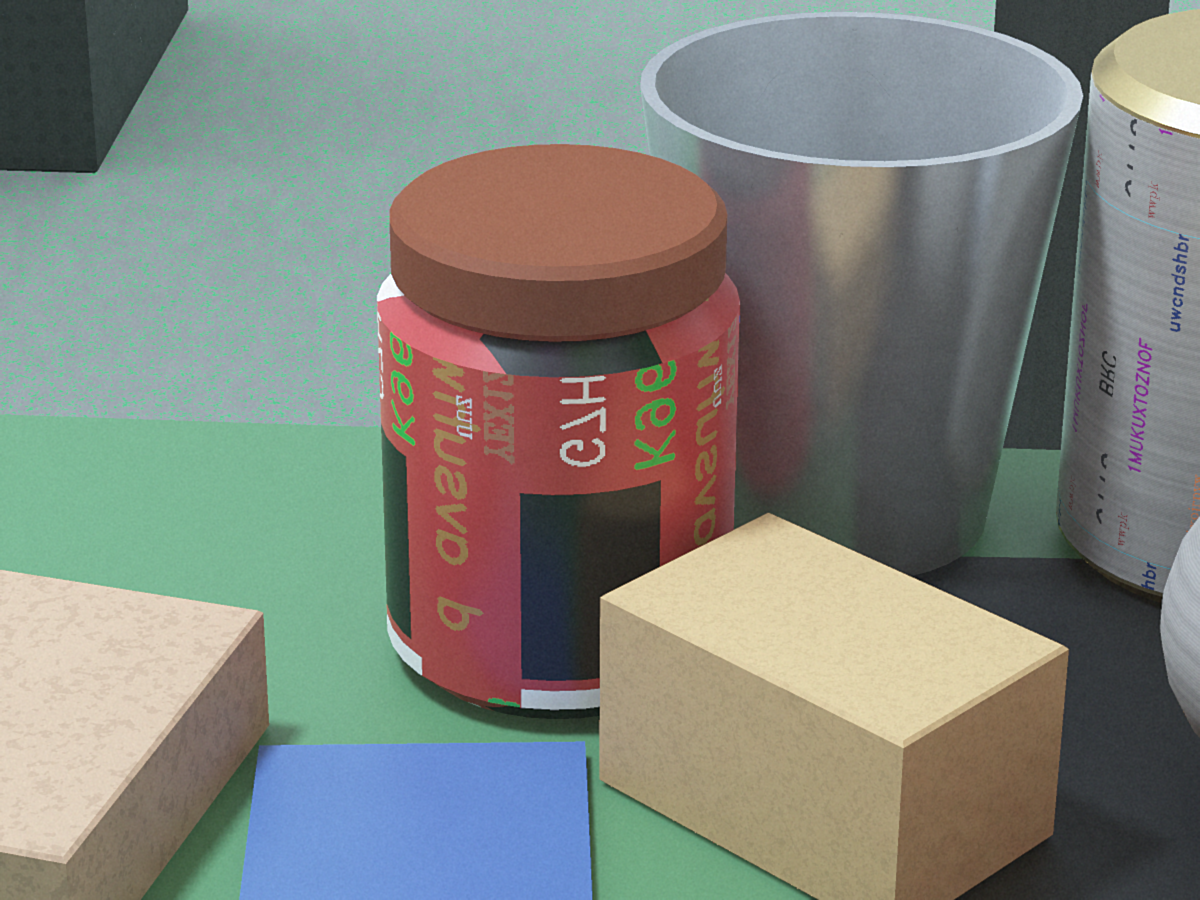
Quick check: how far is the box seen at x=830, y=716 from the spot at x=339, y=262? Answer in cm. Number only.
221.1
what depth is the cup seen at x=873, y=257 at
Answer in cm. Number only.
60.7
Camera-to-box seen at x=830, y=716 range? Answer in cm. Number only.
53.1
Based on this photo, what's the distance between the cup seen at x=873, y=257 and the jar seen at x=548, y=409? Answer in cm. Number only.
8.1
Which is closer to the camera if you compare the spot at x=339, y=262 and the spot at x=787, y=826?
spot at x=787, y=826
